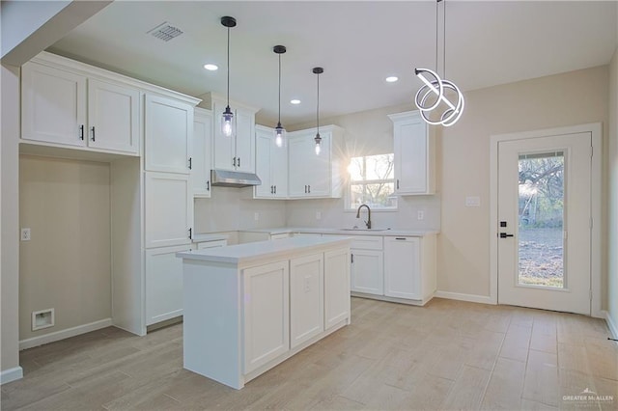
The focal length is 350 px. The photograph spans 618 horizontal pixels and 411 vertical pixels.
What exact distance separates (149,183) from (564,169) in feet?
14.8

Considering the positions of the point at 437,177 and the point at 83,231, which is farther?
the point at 437,177

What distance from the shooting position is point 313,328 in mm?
3098

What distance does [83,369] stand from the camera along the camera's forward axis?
8.83 ft

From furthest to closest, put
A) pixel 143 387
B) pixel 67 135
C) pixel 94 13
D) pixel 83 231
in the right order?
pixel 83 231 → pixel 67 135 → pixel 143 387 → pixel 94 13

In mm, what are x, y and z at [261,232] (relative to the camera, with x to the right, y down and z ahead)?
(-690, 397, 5023)

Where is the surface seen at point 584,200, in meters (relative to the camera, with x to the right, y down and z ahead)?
(3.04, -0.06, 3.83)

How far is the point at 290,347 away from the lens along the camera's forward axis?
282 centimetres

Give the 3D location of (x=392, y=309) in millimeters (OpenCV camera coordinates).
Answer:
(1017, 1264, 4234)

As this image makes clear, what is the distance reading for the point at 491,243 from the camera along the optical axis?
436 cm

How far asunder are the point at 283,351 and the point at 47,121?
263 cm

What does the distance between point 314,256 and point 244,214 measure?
8.50ft

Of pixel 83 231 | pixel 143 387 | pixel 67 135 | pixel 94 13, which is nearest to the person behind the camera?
pixel 94 13

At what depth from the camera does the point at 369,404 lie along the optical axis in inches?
86.1

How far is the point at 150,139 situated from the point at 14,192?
4.06ft

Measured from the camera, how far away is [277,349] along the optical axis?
8.82 ft

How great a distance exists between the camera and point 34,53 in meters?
2.41

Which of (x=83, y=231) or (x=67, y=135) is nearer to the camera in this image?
(x=67, y=135)

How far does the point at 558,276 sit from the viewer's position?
13.1 feet

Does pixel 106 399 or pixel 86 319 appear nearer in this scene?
pixel 106 399

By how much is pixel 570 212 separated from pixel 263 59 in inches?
148

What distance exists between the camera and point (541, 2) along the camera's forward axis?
2586 mm

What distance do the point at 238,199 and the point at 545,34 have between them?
4.15 metres
